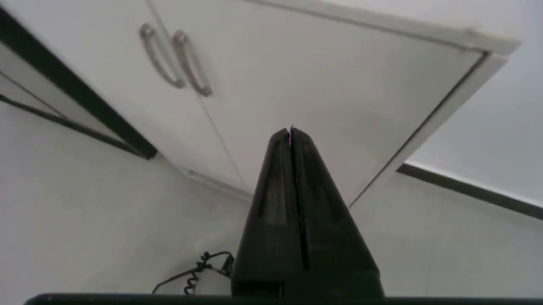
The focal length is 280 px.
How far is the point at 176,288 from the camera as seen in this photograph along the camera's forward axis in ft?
2.831

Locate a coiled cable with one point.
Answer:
[199,267]

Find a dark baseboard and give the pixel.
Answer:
[475, 191]
